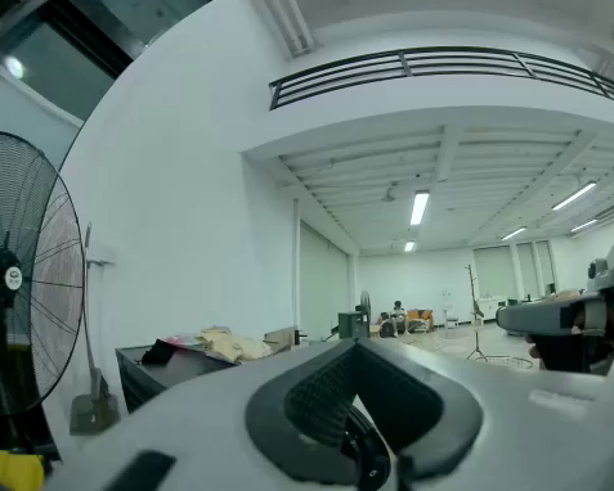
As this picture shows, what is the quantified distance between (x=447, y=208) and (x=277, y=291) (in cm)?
336.2

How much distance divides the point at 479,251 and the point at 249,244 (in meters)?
6.621

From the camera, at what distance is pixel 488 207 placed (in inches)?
109.98

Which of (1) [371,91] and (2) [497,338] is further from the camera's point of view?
(2) [497,338]

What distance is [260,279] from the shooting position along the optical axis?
1.924 metres

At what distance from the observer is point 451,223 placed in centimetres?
370.4

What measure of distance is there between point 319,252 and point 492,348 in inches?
151.95

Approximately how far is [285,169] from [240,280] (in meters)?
1.413

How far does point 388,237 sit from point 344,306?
226.2 cm

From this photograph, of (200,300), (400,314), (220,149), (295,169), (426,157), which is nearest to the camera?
(200,300)

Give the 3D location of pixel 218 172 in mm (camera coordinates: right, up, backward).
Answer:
(-736, 583, -1525)

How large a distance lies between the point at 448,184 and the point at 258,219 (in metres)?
2.675

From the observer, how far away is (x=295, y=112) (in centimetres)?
160.3

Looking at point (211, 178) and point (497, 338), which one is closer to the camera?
point (211, 178)

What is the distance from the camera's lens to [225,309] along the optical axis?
147.6 centimetres

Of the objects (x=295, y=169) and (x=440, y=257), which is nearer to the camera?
(x=295, y=169)

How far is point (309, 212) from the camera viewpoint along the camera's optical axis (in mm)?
3228

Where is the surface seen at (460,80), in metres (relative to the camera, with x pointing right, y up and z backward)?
(1.158, 1.390, -0.974)

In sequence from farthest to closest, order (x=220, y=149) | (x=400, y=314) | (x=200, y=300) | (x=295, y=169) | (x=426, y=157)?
(x=400, y=314) → (x=295, y=169) → (x=426, y=157) → (x=220, y=149) → (x=200, y=300)

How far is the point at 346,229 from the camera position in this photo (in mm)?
4578

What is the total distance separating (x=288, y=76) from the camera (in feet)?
6.781

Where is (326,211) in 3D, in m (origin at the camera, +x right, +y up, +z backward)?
(0.346, 0.634, -3.557)

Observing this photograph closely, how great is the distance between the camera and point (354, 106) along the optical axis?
1.339m
